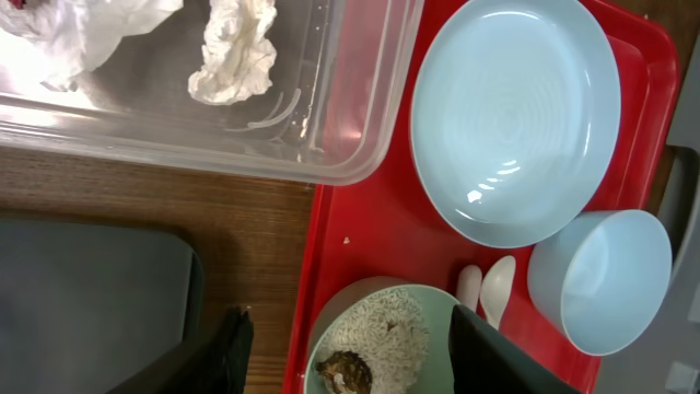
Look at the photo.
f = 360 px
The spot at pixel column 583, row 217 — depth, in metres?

0.28

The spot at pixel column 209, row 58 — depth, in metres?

0.18

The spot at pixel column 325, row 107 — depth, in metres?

0.22

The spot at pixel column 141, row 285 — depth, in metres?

0.21

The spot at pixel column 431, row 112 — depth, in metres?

0.25

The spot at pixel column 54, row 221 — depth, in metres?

0.19

